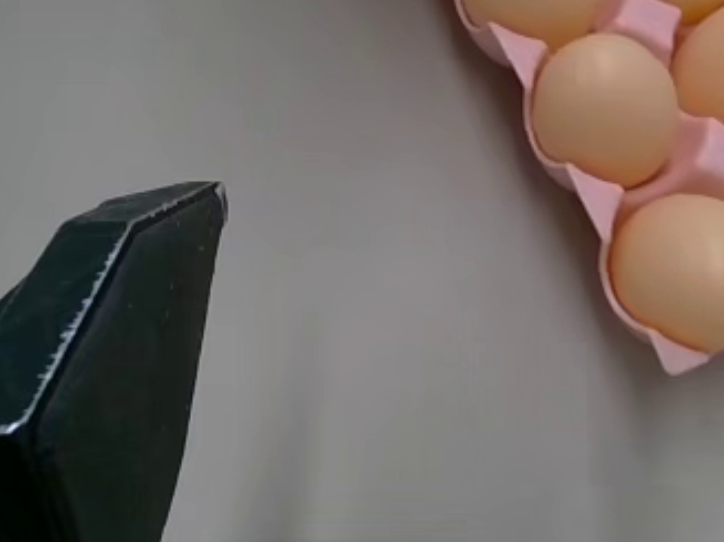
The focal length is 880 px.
Operator: Determine the physical width of the egg at column 605, row 116.
A) 39 mm
B) 69 mm
Robot: A
Operator: the depth at the egg at column 605, row 116?
A) 222 mm
B) 378 mm
Robot: A
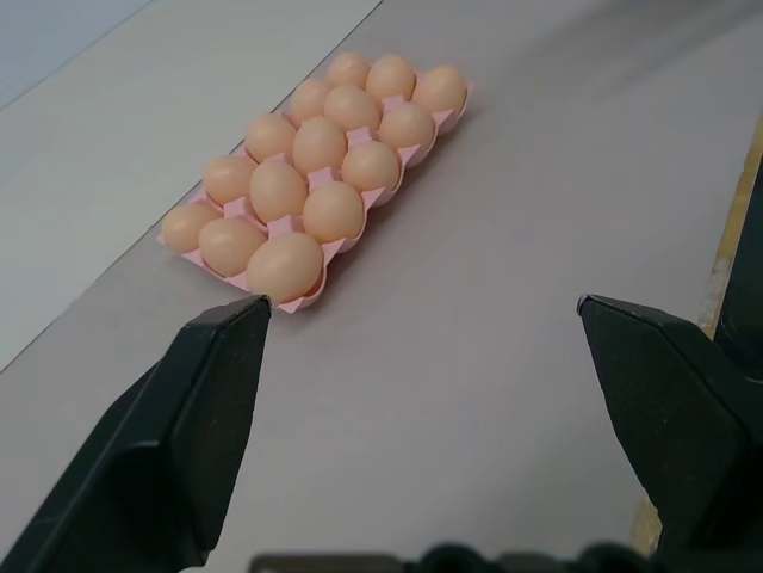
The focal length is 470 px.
Operator: the depth at the egg at column 284, row 267?
A) 605 mm
B) 1295 mm
C) 282 mm
D) 132 mm
Robot: C
